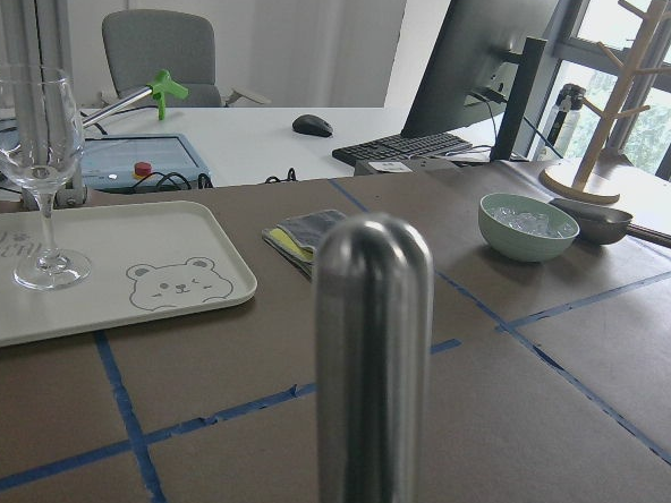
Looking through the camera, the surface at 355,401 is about 3.4 in away.
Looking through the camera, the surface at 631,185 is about 43.3 in away.
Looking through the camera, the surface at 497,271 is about 27.0 in away.
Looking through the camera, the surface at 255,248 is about 24.9 in away.
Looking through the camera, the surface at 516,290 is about 25.6 in away.
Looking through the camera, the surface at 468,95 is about 43.5 in away.
